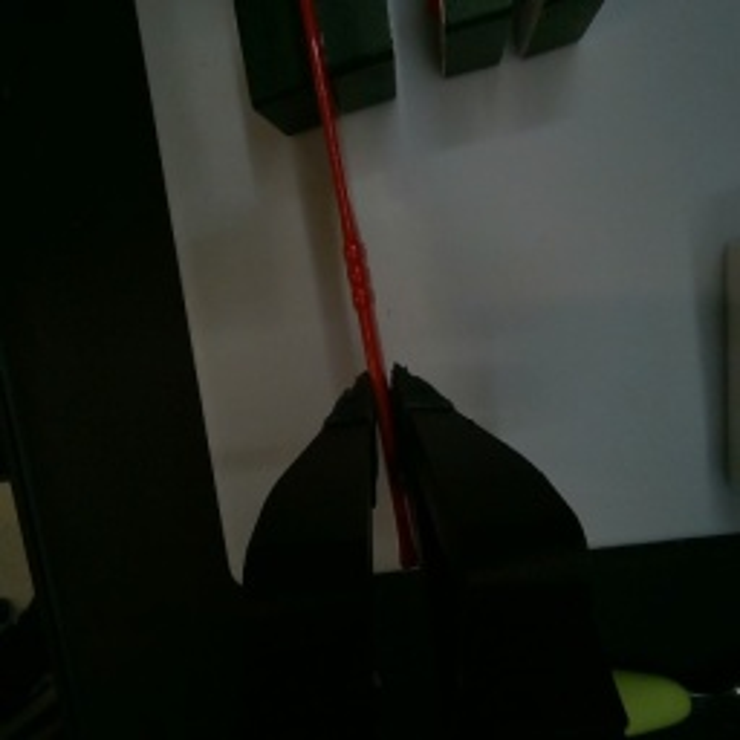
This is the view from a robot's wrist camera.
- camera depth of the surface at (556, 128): 6 inches
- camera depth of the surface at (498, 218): 6 inches
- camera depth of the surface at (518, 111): 6 inches
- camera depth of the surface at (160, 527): 8 inches
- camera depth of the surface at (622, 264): 6 inches
